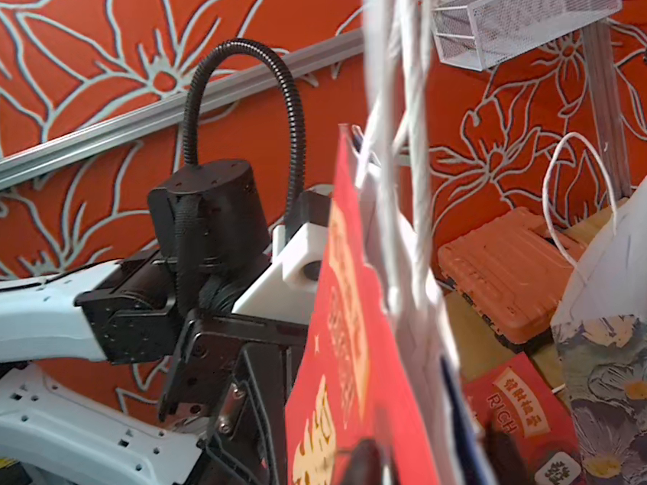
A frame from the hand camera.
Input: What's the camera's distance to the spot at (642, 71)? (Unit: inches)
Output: 29.8 inches or so.
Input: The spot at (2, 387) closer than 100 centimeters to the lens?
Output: Yes
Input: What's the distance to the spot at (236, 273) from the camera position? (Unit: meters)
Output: Around 0.401 meters.
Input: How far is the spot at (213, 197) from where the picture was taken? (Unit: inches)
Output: About 14.9 inches.
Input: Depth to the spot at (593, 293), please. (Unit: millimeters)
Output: It's about 361 millimeters away.
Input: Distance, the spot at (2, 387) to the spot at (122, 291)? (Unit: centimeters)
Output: That's roughly 18.6 centimeters.
